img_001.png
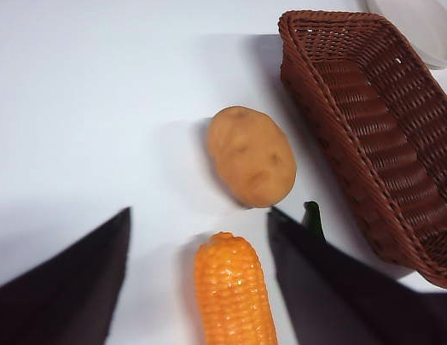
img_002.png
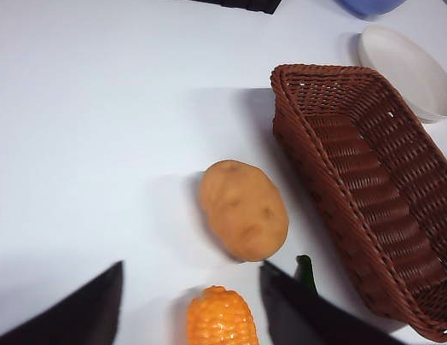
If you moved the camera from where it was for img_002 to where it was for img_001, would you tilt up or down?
Down
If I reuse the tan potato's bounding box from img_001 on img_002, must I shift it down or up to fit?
Down
